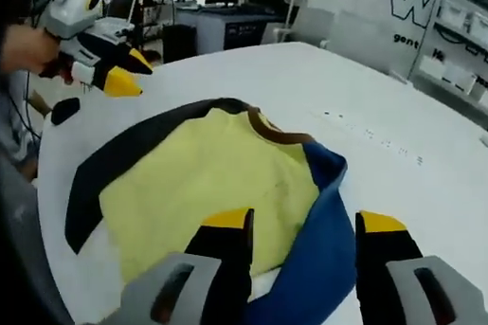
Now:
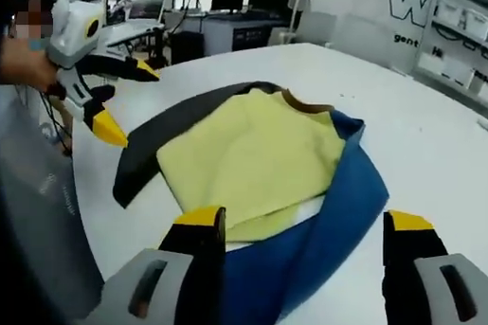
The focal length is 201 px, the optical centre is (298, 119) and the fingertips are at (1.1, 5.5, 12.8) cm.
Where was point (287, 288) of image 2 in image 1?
out of view
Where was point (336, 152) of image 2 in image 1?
[301, 211]
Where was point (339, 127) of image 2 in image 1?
[314, 165]
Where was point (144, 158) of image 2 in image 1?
[89, 200]
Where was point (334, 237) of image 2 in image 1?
[292, 315]
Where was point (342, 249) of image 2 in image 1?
out of view
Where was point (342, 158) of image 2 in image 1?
[308, 218]
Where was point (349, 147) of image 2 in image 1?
[322, 198]
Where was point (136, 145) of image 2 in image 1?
[83, 183]
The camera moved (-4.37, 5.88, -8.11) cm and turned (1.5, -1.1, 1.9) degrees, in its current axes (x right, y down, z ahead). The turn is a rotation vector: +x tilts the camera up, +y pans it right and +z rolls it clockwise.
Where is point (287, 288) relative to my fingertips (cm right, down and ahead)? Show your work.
Same point in image 1: out of view, so can't triangulate
Estimated depth ~ 12.9 cm
Right of the camera ~ -1.0 cm
Down from the camera ~ 14.8 cm
From the fingertips = (right, down, depth) - fingertips = (-1.0, 14.8, 12.9) - (1.1, 5.5, 12.8) = (-2.1, 9.3, 0.1) cm
Would closing now pinch that exact spot? no
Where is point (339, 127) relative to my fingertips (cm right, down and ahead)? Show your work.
Same point in image 1: (314, 165)
Lens distortion: small
Without the rotation = (314, 165) rotated by (-1.5, 1.1, -1.9) degrees = (320, 170)
Shift in y = 170 - 127 = 43 px
Pixels from centre = 170 - 119 = 51 px
Depth = (focal length * move down - pixels from centre * move ahead) / shift = (201 * 5.88 - 51 * (-8.11)) / 43 = (1181.88 - (-413.61)) / 43 = 1595.49 / 43 = 37.1 cm
Right of the camera ~ 7.7 cm
Down from the camera ~ 1.5 cm
From the fingertips = (right, down, depth) - fingertips = (7.7, 1.5, 37.1) - (1.1, 5.5, 12.8) = (6.6, -4.0, 24.3) cm
Would closing now pinch that exact spot? no
